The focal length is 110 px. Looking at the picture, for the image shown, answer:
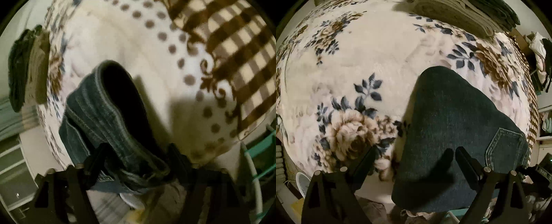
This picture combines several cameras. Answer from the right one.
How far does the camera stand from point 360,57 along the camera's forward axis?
0.142m

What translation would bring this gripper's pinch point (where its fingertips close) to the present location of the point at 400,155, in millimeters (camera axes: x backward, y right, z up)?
(-22, -21, -24)

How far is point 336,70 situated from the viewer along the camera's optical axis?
5.32 inches

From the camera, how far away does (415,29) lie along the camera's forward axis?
0.539 feet

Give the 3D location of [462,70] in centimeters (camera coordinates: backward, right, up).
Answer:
(-16.5, 8.5, 8.3)

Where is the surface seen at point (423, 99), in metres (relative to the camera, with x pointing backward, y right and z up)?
(-0.137, 0.011, 0.022)

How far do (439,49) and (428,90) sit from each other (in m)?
0.098

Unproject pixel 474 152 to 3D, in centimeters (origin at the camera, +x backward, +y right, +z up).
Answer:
(-12.6, 8.4, -5.0)

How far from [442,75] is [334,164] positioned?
0.229 meters

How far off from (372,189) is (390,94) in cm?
16.0

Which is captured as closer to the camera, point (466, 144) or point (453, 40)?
point (466, 144)

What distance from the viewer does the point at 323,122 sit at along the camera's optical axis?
0.449 ft

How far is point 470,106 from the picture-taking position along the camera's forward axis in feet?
0.446

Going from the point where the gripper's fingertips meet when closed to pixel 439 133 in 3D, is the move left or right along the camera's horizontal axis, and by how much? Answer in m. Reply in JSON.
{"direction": "right", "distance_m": 0.029}

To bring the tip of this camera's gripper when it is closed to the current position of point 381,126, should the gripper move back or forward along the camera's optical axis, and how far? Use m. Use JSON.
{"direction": "forward", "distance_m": 0.024}

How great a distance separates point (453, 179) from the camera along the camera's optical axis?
0.365 feet

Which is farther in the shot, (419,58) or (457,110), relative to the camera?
(419,58)

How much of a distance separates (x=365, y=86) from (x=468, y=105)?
15.4cm

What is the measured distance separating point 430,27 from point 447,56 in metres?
0.090

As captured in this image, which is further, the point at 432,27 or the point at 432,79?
the point at 432,27

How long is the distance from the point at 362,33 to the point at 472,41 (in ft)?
0.830

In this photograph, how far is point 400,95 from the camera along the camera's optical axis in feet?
0.500

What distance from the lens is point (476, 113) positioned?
0.448 ft

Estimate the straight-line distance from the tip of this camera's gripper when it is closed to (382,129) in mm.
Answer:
57

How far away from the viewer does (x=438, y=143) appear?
11.8 cm
